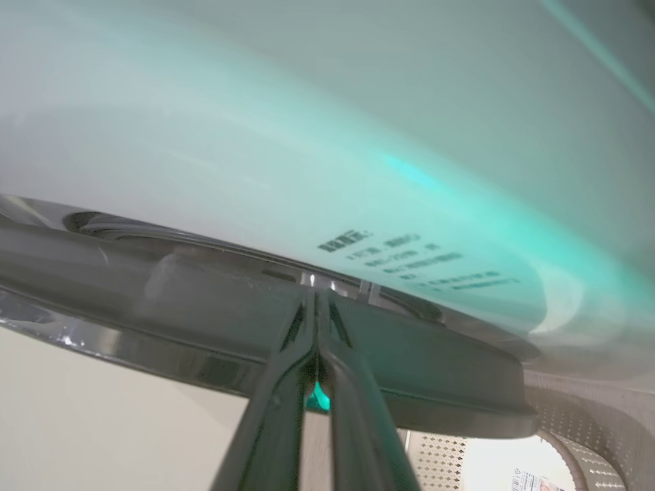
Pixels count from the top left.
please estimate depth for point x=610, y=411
~0.45 meters
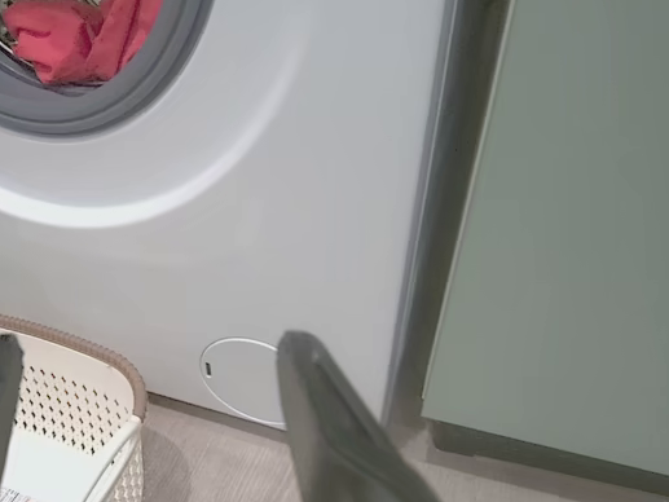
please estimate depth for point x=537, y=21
~0.41 meters
